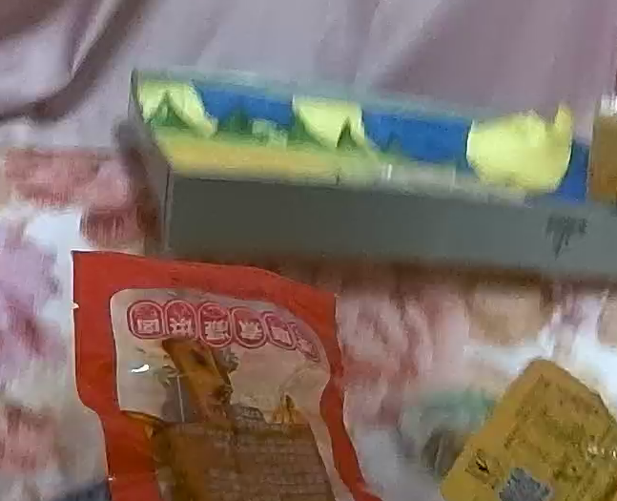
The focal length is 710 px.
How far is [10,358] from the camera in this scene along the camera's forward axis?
10.53 inches

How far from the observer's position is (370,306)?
33.1 centimetres

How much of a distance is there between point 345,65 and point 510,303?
0.995 feet

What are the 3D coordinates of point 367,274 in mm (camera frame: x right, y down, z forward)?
(27, 11, 330)

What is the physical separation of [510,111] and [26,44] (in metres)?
0.46

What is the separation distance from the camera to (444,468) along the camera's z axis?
273 millimetres

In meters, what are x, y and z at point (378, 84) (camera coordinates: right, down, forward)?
(0.059, -0.142, 0.593)

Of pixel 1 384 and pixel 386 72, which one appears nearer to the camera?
pixel 1 384

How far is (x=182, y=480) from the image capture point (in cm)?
12.7

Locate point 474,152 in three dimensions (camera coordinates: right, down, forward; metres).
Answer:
(0.128, -0.079, 0.546)

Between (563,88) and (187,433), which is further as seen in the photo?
(563,88)

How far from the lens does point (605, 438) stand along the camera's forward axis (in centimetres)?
17.8

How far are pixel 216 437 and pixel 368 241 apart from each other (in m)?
0.17

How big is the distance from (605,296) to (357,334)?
0.480ft

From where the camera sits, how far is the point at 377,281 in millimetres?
332

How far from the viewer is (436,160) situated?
523mm

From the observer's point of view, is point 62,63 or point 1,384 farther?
point 62,63

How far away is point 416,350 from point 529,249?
0.237 ft

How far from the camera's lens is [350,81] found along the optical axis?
23.13 inches

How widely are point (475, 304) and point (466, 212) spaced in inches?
2.64

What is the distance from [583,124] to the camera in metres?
0.75

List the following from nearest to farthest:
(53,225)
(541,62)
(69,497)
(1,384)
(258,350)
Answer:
1. (258,350)
2. (69,497)
3. (1,384)
4. (53,225)
5. (541,62)

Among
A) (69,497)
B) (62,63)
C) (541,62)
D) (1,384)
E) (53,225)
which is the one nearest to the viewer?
(69,497)
